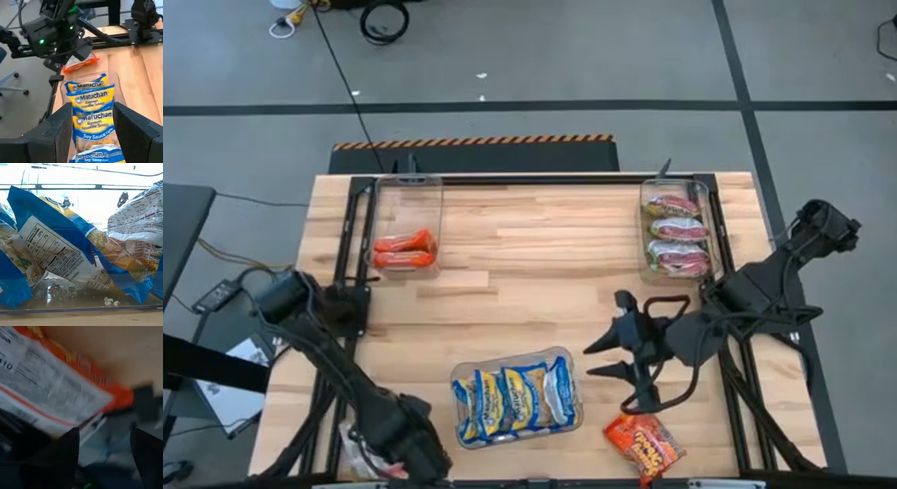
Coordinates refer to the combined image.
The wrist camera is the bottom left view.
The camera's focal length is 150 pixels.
> How far off are the gripper fingertips from the crinkly orange-red plastic ramen packet at (x=33, y=380)? Round it.
Measured at the fingertips, my distance to the crinkly orange-red plastic ramen packet at (x=33, y=380) is 0.08 metres.
